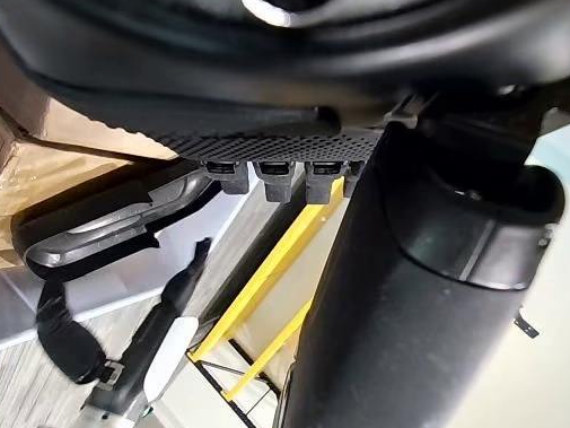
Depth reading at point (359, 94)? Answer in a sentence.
In camera coordinates, point (359, 94) has a depth of 5.5 cm.
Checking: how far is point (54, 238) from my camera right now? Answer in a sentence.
Relative to the camera, point (54, 238) sits at a depth of 40.7 cm.
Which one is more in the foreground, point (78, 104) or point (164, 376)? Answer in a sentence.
From the camera's viewpoint, the closer of point (78, 104) and point (164, 376) is point (78, 104).
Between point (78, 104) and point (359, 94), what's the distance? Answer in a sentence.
Measured in 3D, the distance from point (78, 104) to point (359, 94) is 5.1 cm.
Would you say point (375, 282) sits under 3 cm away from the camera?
No.
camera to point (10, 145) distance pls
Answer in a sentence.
The camera is separated from point (10, 145) by 35.6 cm.
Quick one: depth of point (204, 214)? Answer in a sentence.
The distance between the lens and point (204, 214) is 60.6 cm.
